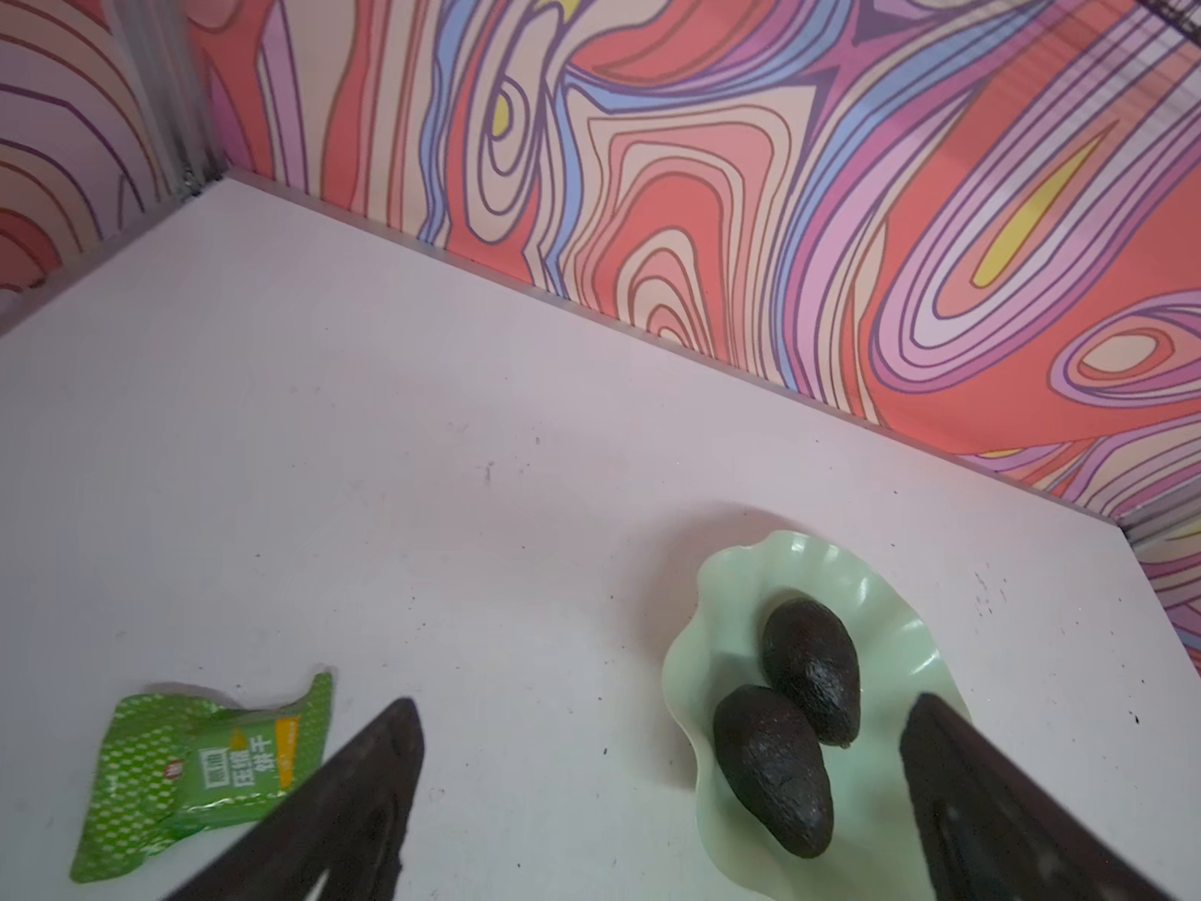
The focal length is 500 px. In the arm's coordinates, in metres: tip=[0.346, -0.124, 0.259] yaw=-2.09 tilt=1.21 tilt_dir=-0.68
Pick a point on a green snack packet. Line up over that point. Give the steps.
Green snack packet: at (200, 768)
Where the gripper would land: (477, 849)
Error right in the picture ~ -0.131 m
Error up in the picture ~ 0.025 m
Picture right, in the arm's axes = (cos(yaw), sin(yaw)) = (cos(-2.09), sin(-2.09)) = (-0.496, -0.868)
Picture up, in the arm's axes = (-sin(yaw), cos(yaw)) = (0.868, -0.496)
Move = error right * picture right + error up * picture up = -0.131 * (-0.496, -0.868) + 0.025 * (0.868, -0.496) = (0.087, 0.101) m
New position = tip + move = (0.346, -0.124) + (0.087, 0.101) = (0.433, -0.023) m
Length of the move = sqrt(0.087**2 + 0.101**2) = 0.133 m
Lined up before moving (within 0.02 m)? 0.133 >= 0.02, so no
